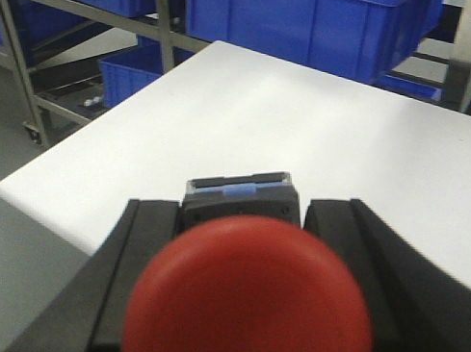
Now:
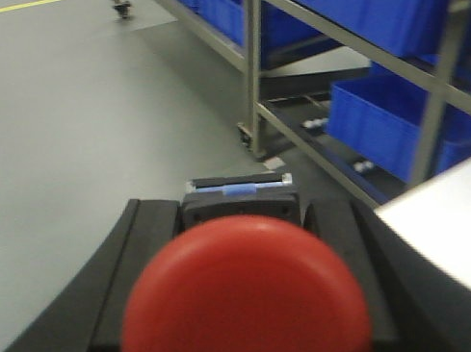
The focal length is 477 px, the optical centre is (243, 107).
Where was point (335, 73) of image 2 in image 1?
[107, 54]
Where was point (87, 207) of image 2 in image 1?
out of view
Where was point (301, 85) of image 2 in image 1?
[77, 71]
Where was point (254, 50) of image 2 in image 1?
[14, 44]
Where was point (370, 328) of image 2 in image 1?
on the gripper
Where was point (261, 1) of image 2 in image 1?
out of view
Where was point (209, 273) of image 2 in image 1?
moved
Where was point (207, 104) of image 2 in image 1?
out of view
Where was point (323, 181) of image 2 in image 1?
hidden
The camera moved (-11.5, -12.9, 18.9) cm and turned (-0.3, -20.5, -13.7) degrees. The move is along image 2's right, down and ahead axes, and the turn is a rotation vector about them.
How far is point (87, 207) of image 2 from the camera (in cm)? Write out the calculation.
In image 1: out of view, so can't triangulate
Depth ≈ 156.8 cm
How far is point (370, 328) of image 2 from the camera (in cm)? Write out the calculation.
In image 1: it moves with the camera, so can't triangulate
Depth ≈ 7.5 cm
